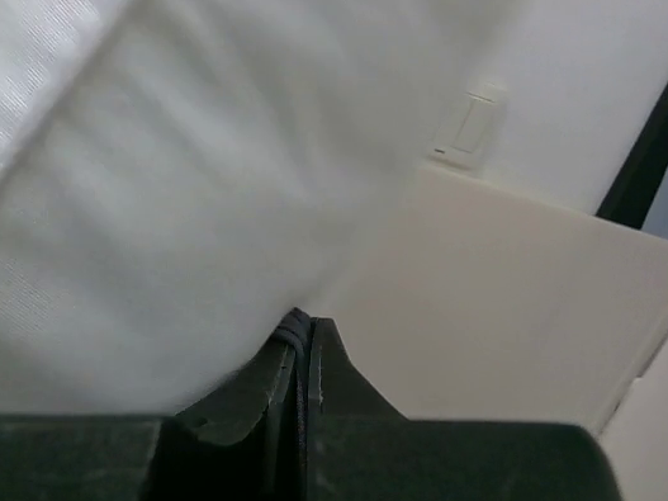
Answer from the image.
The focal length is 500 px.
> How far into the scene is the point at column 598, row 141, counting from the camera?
About 55.6 cm
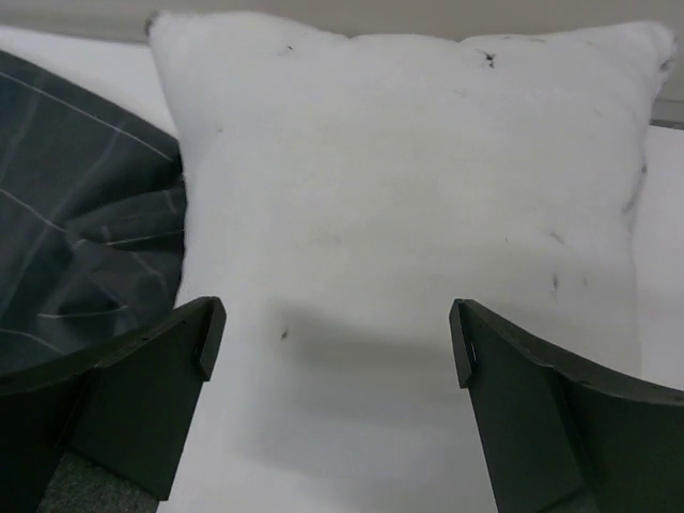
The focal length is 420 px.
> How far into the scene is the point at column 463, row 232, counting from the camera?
About 21.1 cm
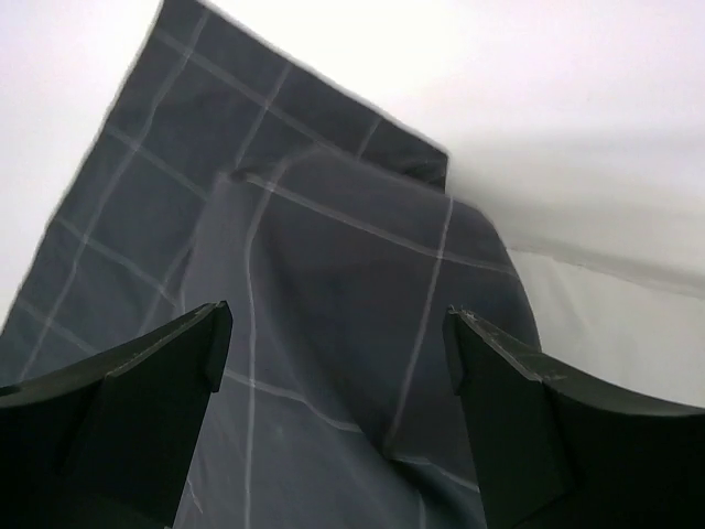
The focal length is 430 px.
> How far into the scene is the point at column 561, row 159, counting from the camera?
About 33.9 cm
